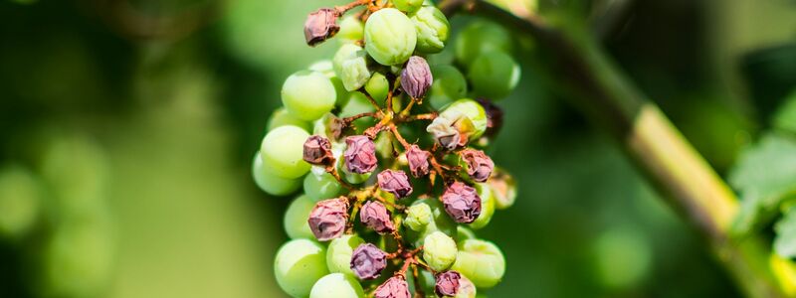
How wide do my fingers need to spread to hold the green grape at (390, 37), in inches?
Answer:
About 0.5 in.
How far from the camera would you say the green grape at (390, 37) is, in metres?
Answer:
About 0.329 m.
